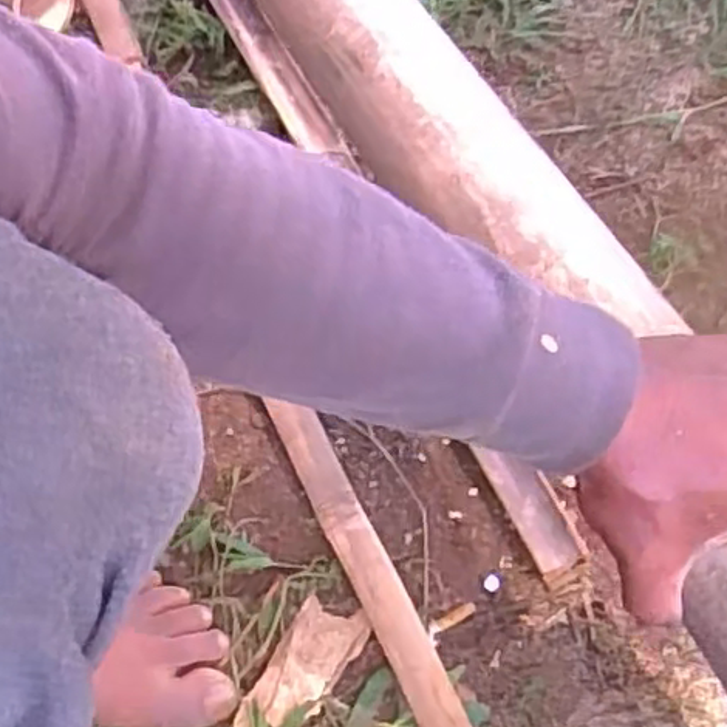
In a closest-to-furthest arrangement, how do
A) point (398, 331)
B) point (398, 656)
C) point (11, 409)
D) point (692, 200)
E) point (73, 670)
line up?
point (11, 409)
point (73, 670)
point (398, 331)
point (398, 656)
point (692, 200)

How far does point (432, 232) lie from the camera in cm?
35.4

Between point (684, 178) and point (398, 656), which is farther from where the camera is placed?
point (684, 178)

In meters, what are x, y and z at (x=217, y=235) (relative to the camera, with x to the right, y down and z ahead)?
(-0.048, -0.041, 0.310)

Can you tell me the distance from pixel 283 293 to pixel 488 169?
21.4 centimetres

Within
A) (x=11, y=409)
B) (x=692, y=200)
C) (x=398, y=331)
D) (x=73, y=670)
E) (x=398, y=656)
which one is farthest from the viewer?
(x=692, y=200)

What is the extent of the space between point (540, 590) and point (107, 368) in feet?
1.462

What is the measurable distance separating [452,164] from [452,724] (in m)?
0.326

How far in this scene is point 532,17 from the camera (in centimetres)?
86.1

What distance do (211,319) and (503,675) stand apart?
0.366 m

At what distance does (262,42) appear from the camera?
845 millimetres

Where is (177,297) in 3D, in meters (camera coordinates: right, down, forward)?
(-0.062, -0.021, 0.313)

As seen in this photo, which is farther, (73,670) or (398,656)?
(398,656)

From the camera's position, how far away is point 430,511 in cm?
64.1

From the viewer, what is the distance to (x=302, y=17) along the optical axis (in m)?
0.607

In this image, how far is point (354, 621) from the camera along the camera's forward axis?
59.7 centimetres

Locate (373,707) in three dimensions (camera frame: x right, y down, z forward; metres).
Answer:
(0.006, 0.213, 0.561)

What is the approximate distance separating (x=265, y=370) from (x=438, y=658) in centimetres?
30.6

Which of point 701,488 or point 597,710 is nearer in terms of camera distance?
point 701,488

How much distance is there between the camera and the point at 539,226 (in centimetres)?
47.5

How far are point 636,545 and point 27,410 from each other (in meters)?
0.263

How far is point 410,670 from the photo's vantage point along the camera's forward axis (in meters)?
0.567

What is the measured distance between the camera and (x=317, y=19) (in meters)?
0.598
